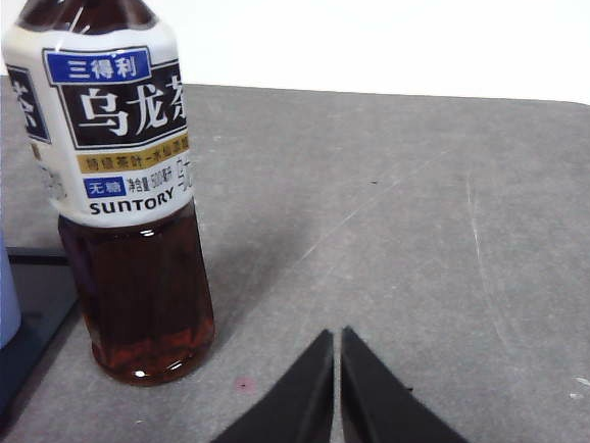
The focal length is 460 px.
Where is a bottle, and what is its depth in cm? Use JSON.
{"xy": [92, 61], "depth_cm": 15.4}
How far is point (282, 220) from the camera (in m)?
0.39
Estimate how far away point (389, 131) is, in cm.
57.2
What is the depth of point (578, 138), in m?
0.58
